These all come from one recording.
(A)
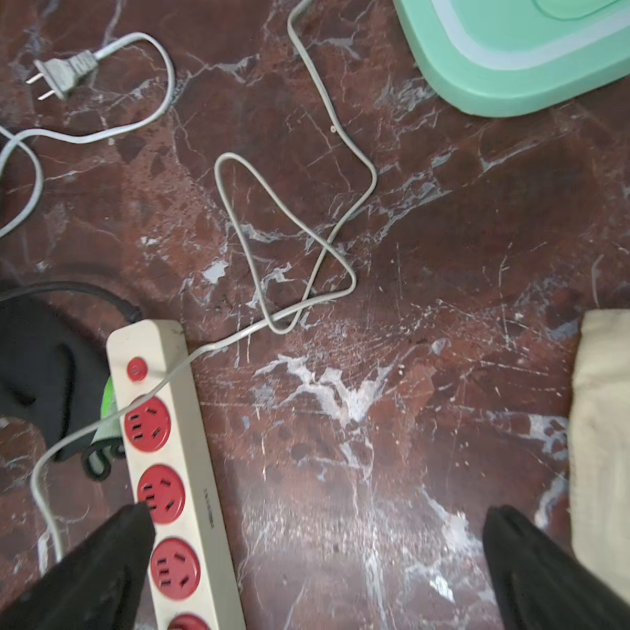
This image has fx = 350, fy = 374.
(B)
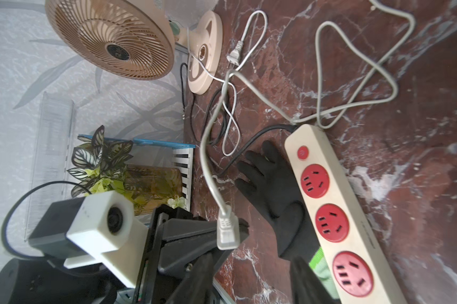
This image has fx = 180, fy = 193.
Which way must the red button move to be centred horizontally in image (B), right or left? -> left
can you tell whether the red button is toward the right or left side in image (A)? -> left
